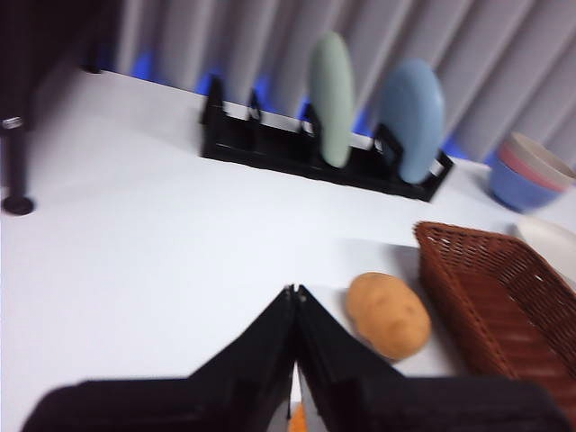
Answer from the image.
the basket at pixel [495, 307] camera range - 49.8 cm
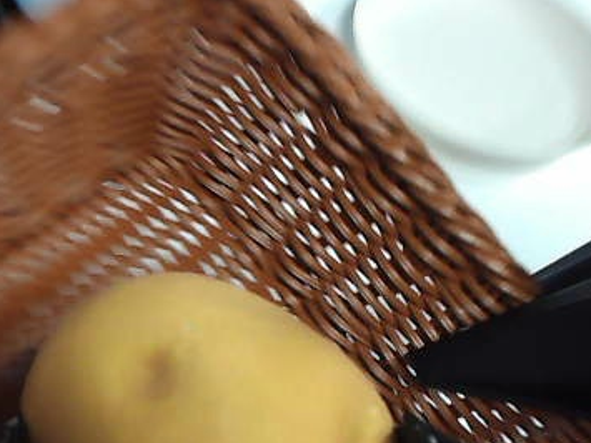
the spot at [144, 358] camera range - 11.5 cm
